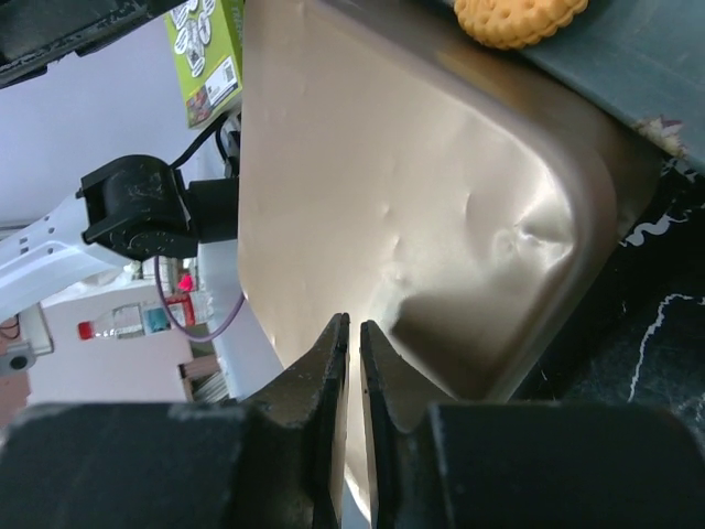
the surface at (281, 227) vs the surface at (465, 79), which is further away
the surface at (281, 227)
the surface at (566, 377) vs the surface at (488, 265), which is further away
the surface at (566, 377)
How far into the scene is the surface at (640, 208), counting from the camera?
roughly 12.3 centimetres
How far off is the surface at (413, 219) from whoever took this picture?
roughly 12.6 centimetres
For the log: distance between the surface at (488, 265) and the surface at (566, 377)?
roughly 8.5 centimetres
